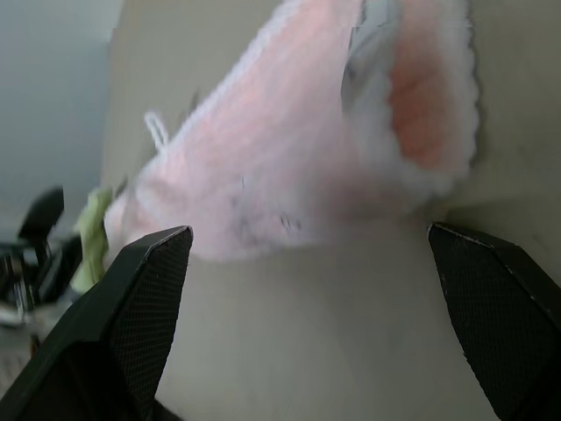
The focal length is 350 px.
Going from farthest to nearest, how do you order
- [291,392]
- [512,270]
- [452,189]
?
[291,392]
[452,189]
[512,270]

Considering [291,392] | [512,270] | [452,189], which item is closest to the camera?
[512,270]

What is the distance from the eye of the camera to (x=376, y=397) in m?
0.104

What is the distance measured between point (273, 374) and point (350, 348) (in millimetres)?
51

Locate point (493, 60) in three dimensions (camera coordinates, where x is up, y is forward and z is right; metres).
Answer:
(0.035, 0.082, 0.051)

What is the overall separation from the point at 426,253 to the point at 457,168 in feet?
0.078

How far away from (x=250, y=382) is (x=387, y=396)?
85mm

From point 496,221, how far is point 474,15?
5.1cm

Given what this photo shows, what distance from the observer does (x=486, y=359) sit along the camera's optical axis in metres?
0.073

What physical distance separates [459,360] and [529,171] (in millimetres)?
48

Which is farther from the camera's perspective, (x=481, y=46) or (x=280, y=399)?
(x=280, y=399)

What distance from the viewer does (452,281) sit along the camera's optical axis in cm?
8.4

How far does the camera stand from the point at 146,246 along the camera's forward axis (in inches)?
3.01

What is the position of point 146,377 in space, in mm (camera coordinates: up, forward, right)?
(-33, 68, -25)

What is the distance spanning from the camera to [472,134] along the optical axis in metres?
0.086

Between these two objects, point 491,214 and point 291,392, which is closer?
point 491,214

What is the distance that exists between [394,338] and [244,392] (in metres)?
0.100

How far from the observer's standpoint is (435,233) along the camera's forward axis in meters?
0.094

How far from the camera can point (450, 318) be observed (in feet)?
0.286

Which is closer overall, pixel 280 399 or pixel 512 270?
pixel 512 270

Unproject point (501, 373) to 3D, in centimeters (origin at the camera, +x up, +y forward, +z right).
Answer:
(-3.3, 6.9, 4.5)

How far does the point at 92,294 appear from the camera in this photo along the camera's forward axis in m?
0.063

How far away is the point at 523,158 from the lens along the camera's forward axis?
79 mm
